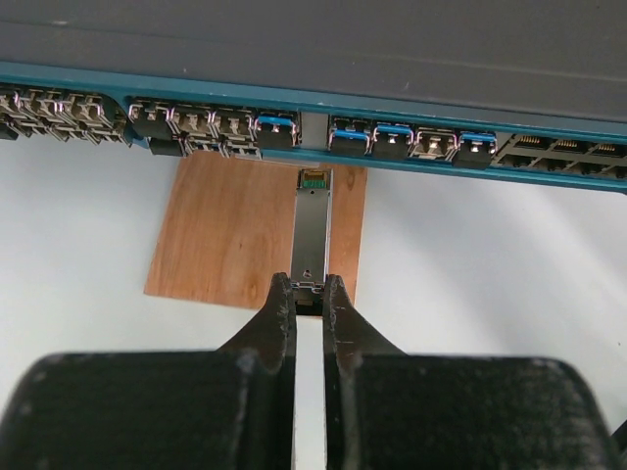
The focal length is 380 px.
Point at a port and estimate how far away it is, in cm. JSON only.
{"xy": [393, 141], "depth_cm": 12.9}
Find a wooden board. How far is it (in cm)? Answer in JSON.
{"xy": [225, 239], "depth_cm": 41.3}
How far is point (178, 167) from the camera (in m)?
0.436
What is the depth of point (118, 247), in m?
0.412
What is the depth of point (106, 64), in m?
0.123
